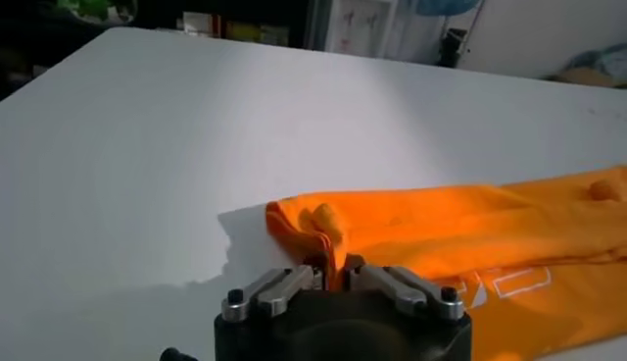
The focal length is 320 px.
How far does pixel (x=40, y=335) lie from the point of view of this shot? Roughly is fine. 16 cm from the camera.
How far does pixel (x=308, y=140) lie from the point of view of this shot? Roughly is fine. 34 cm from the camera.
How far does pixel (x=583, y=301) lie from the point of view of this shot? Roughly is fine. 23 cm from the camera.
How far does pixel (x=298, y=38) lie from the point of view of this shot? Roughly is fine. 172 cm from the camera.
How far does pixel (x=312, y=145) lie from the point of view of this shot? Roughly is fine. 34 cm from the camera.
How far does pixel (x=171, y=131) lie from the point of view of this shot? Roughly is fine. 32 cm from the camera.
